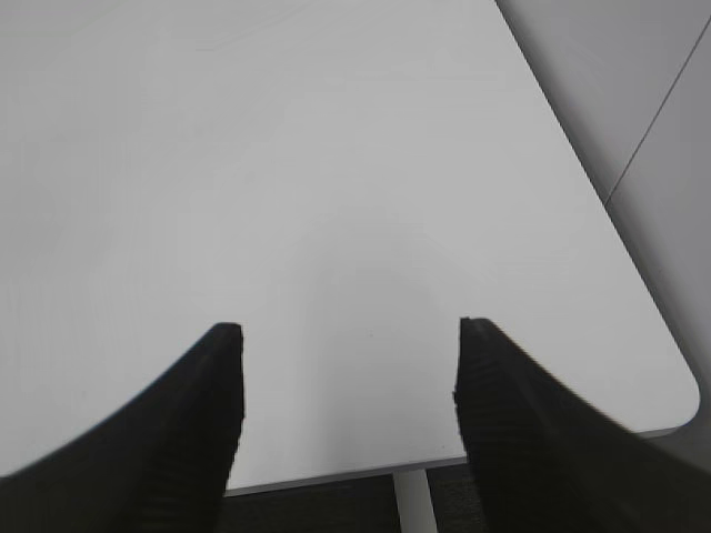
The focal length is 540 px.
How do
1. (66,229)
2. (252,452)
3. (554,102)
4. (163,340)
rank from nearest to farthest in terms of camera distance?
(252,452)
(163,340)
(66,229)
(554,102)

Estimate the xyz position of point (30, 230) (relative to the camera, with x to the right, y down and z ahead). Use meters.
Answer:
(-0.255, -0.013, 0.428)

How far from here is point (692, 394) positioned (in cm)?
35.6

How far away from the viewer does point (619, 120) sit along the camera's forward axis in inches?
17.78

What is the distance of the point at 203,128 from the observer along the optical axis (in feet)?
1.660

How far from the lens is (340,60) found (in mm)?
573

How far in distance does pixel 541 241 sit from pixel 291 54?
32.7 centimetres

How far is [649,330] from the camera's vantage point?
15.13 inches

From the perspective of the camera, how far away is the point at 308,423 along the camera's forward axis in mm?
340

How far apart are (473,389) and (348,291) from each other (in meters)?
0.294

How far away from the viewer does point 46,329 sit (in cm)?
37.7

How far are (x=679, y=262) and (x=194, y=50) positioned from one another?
495 mm

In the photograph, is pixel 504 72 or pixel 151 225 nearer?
pixel 151 225

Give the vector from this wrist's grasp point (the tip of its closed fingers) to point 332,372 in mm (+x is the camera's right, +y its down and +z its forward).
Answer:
(-16, 58, 240)

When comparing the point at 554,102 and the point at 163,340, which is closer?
the point at 163,340

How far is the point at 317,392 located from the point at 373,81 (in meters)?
0.332

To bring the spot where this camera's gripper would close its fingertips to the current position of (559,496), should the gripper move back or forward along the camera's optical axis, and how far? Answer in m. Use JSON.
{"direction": "back", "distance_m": 0.053}

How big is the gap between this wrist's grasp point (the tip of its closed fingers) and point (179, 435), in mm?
48

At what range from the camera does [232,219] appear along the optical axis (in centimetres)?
44.0

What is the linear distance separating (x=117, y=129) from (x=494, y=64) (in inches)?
14.89

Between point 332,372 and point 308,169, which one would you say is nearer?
point 332,372

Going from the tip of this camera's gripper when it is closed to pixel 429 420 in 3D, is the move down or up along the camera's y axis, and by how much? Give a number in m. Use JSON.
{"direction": "down", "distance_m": 0.084}

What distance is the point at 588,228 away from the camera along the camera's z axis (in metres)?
0.439

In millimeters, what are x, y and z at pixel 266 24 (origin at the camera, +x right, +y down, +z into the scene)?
(-103, -248, 613)

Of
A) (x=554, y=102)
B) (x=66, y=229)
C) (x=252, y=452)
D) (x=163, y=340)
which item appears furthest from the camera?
(x=554, y=102)

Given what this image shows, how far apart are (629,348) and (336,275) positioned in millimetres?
210

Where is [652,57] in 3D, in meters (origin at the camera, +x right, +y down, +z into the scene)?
(0.213, -0.137, 0.398)
